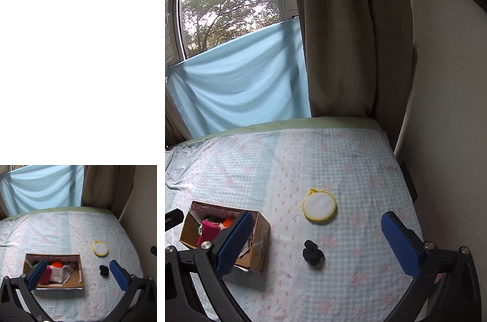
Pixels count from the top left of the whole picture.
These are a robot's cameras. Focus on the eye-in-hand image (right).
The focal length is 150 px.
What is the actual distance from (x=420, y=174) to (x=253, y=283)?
831mm

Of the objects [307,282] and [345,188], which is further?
[345,188]

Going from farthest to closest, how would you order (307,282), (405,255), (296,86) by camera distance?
(296,86) > (307,282) > (405,255)

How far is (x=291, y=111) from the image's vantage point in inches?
42.56

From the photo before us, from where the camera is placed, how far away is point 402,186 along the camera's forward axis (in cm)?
51.3

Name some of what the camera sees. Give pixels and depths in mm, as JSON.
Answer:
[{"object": "bed", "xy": [340, 161], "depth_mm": 619}]

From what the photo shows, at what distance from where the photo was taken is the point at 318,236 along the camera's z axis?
0.420m

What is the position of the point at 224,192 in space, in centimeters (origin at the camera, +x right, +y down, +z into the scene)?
(-43.3, 13.1, 53.6)

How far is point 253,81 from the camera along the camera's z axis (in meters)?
0.862

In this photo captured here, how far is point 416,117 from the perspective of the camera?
2.162ft

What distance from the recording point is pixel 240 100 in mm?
947

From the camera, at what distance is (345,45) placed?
1.811 ft

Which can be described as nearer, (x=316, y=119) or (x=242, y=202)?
(x=242, y=202)

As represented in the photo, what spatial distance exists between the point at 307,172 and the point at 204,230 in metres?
0.439

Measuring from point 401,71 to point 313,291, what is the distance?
0.966 metres

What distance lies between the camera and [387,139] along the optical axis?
2.343 ft

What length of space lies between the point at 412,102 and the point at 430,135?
0.760ft

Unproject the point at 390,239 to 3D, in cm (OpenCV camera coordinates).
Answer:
(4.8, 5.6, 9.3)
